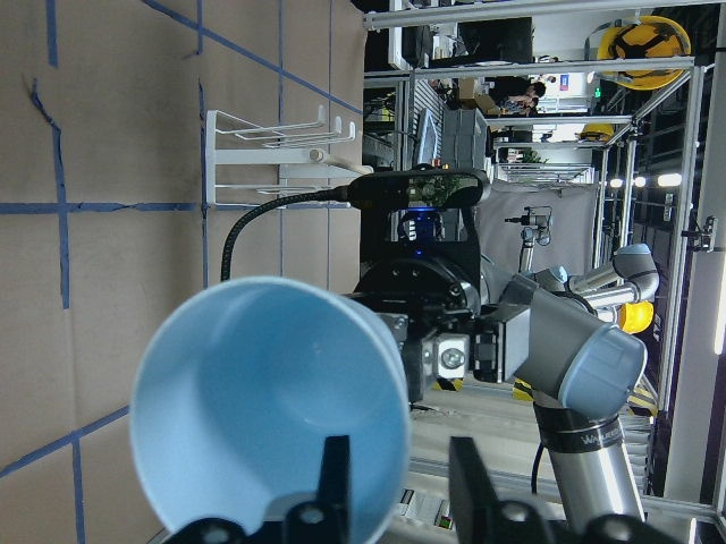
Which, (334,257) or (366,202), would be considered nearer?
(366,202)

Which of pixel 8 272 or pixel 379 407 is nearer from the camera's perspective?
pixel 379 407

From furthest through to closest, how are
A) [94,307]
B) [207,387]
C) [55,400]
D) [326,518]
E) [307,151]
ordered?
[307,151], [94,307], [55,400], [207,387], [326,518]

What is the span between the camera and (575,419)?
495 mm

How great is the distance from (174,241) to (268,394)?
54.2 centimetres

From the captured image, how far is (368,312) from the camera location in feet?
0.561

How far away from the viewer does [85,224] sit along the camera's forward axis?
21.60 inches

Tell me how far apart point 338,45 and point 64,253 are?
2.791 feet

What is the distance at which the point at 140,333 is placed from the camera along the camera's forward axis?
25.12 inches

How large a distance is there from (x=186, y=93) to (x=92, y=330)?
0.329 metres

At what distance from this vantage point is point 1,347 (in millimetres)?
468

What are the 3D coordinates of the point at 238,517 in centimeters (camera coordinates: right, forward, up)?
(-4.0, 16.1, -7.6)

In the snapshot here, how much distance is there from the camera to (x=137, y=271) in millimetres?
627

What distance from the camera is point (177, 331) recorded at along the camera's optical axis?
0.479ft

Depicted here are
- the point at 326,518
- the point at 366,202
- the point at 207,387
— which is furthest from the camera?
the point at 366,202

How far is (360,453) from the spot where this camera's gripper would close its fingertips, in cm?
2.8

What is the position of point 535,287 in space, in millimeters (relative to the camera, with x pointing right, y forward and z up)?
(134, 418, -13)

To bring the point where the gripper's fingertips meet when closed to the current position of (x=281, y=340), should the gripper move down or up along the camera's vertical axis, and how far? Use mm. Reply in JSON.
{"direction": "up", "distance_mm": 32}

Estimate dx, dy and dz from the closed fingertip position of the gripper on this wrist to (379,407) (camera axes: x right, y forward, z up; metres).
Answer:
(-0.008, 0.025, 0.010)

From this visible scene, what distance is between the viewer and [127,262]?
61.0 cm

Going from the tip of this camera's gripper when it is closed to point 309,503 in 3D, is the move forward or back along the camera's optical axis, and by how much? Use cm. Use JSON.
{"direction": "back", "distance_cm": 4.6}

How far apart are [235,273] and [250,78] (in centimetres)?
31.2

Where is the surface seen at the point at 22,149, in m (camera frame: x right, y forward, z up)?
(-0.314, 0.475, 0.111)

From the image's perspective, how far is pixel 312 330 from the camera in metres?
0.198

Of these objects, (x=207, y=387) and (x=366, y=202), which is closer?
(x=207, y=387)

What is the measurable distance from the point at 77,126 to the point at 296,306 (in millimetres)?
466

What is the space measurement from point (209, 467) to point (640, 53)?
6.527 feet
